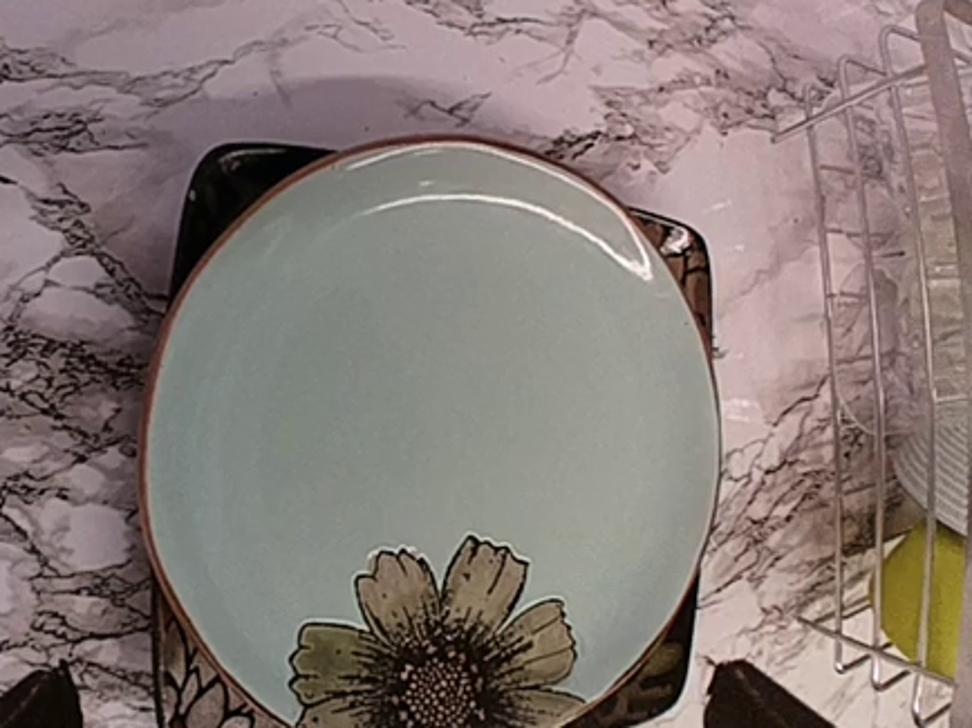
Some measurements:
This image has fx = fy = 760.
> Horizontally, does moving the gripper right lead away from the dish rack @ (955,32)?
no
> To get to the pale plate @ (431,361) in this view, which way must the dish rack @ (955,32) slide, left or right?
left
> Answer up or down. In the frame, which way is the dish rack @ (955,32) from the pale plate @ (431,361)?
up
